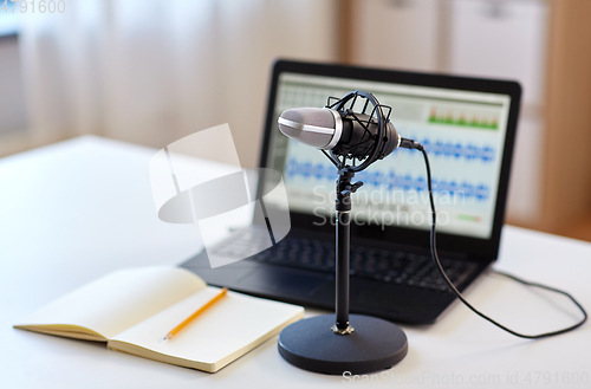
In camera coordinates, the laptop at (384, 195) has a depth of 148 cm.
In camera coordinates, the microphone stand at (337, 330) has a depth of 121 cm.
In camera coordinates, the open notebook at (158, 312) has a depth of 128 cm.
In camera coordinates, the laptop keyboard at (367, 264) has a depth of 141 cm.
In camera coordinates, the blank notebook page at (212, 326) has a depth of 124 cm.
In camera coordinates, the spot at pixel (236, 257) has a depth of 138 cm.
